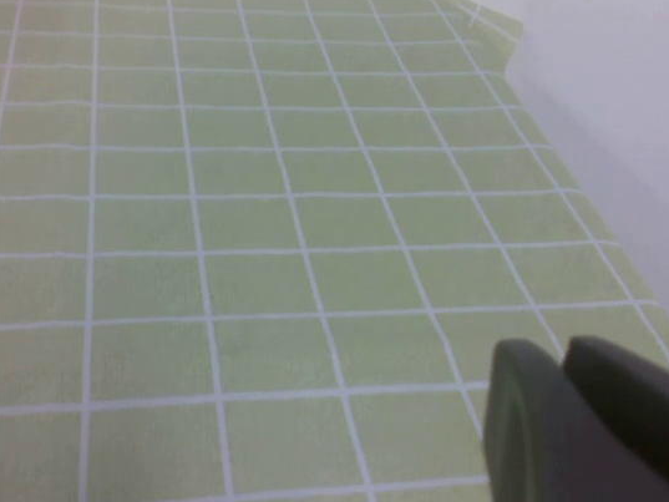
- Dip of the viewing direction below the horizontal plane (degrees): 42
